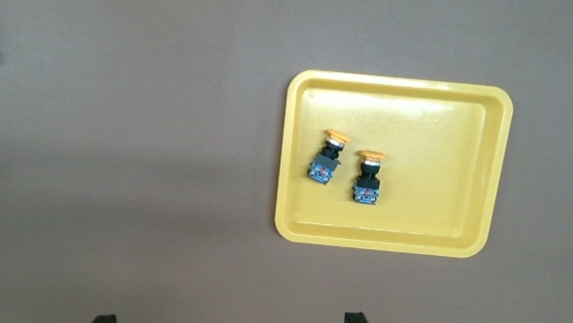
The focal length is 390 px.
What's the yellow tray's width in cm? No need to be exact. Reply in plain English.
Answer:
The real-world width of the yellow tray is close to 33 centimetres.
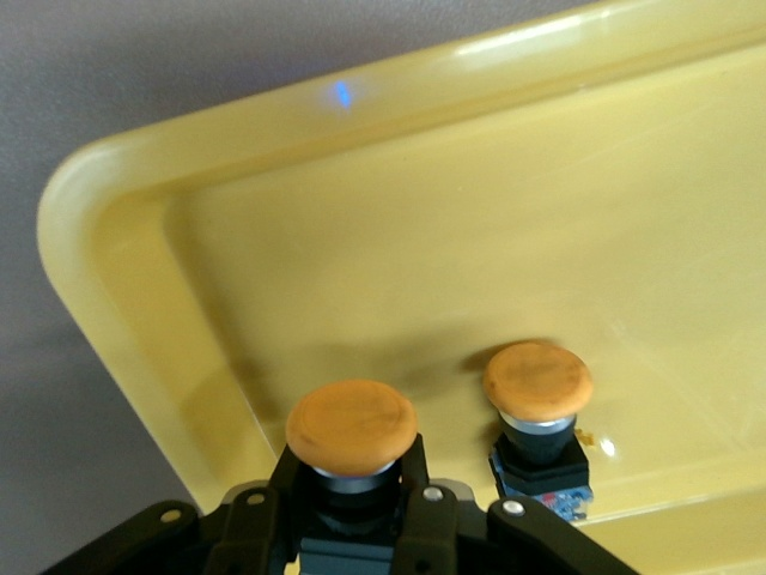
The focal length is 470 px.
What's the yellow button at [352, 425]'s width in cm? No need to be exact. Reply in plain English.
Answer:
The real-world width of the yellow button at [352, 425] is close to 4 centimetres.
